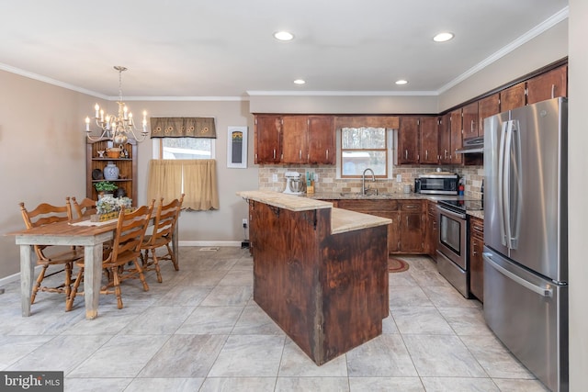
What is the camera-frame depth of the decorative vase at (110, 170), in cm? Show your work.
Opposite edges: (111, 161), (111, 181)
Actual size across the view ≈ 31.0 cm
Apparent size = 181 − 161 = 20 px
Focal length ≈ 310 px
Depth = focal length × actual size ÷ apparent size = 310 × 31.0 ÷ 20 = 480.5 cm
